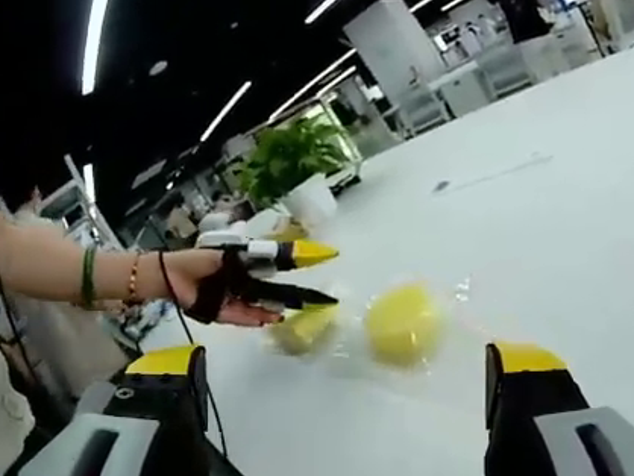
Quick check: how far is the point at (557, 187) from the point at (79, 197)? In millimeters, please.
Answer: 2996 millimeters.
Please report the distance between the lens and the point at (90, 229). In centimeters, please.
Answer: 213.0 centimeters.
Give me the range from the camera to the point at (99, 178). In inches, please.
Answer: 170.2 inches.
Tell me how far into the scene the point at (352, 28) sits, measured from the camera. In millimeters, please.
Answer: 4910 millimeters.
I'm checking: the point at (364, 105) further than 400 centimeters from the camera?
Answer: Yep.
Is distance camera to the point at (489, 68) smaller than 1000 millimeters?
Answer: Nope.
